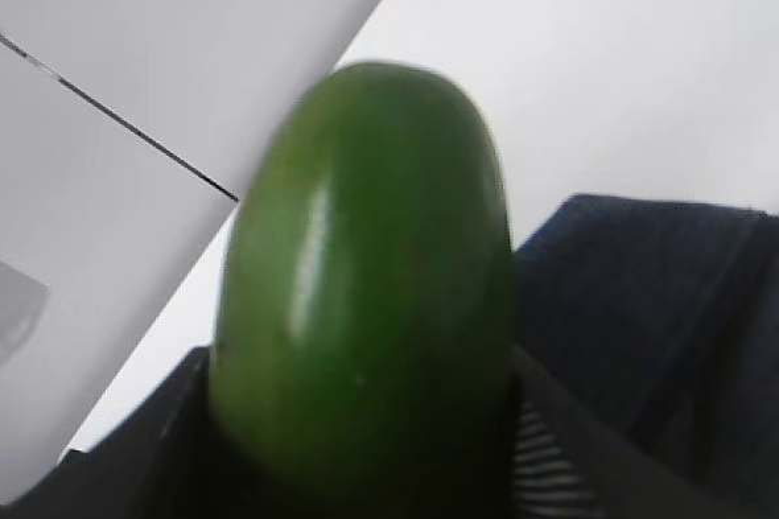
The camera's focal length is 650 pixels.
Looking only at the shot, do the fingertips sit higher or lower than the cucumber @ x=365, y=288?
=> lower
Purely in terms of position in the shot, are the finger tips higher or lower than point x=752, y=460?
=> higher
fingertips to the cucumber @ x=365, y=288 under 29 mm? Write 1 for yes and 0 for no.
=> 0
